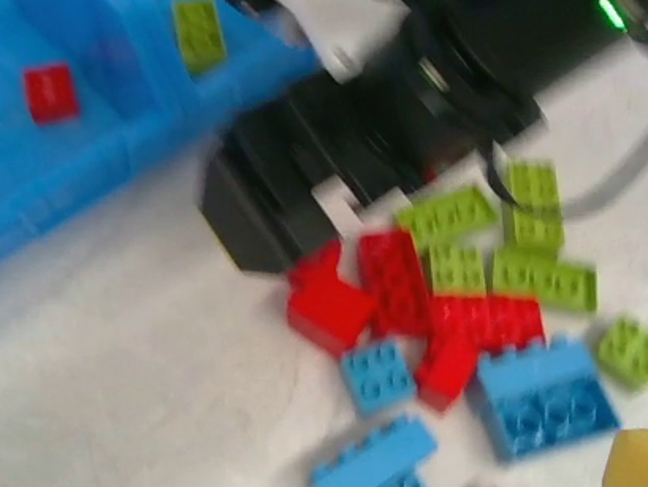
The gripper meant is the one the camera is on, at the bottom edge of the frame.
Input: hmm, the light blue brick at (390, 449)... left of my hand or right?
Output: right
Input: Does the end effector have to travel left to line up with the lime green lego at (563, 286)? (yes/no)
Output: no
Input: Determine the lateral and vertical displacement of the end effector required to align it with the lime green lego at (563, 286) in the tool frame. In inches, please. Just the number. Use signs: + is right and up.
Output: [6.7, -5.0]
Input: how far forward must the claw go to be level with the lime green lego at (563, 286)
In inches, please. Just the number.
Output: 10.2
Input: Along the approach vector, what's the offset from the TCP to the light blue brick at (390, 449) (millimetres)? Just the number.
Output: 158
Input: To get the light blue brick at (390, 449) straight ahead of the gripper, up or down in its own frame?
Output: down
